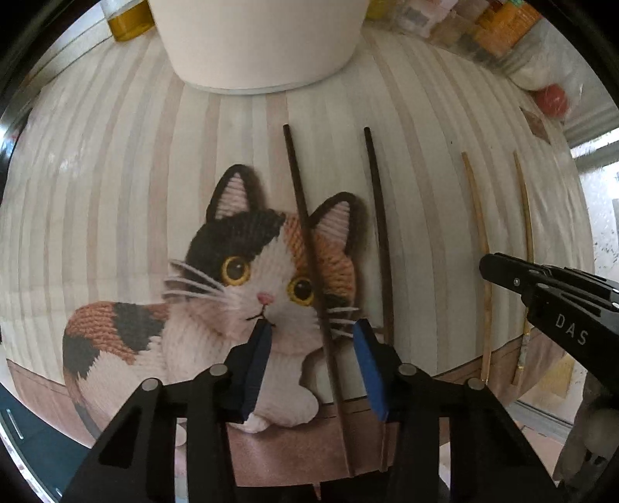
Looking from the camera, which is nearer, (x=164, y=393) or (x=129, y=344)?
(x=164, y=393)

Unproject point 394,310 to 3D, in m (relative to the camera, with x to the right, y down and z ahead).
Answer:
(0.050, 0.028, 0.137)

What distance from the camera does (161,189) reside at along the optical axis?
12.6 centimetres

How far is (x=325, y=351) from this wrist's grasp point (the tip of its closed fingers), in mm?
18

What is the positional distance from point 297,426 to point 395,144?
20.0 centimetres

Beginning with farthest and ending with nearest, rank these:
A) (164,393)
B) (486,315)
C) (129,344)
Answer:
(486,315) → (129,344) → (164,393)

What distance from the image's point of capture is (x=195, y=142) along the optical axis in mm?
130

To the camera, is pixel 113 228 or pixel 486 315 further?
pixel 486 315

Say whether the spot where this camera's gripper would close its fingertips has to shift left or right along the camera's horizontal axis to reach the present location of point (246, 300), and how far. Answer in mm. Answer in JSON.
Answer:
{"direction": "left", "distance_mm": 36}

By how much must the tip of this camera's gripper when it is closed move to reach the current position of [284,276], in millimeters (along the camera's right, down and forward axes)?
(-15, -28, 0)

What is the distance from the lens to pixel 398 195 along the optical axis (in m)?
0.14

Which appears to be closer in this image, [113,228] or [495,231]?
[113,228]

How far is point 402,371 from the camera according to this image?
7.4cm

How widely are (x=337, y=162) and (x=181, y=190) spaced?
10.0cm

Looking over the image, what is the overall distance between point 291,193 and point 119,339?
0.15m

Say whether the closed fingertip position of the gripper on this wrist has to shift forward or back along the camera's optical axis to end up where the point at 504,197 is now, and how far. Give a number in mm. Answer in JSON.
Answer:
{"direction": "forward", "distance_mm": 25}

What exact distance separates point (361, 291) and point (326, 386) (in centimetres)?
6.1

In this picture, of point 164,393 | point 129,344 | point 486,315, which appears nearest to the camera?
point 164,393

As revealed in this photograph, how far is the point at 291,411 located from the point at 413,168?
0.18m

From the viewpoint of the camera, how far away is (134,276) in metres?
0.12

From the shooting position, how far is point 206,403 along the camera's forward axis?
58 millimetres

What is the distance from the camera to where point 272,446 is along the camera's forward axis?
0.12 m

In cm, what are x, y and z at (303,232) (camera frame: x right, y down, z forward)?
(-0.5, -1.8, 13.4)

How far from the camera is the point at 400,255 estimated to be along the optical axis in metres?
0.14

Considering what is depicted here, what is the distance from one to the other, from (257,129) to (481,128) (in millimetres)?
207

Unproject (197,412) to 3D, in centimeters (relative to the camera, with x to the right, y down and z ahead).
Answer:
(-3.4, 4.4, 5.4)

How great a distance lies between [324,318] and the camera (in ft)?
0.43
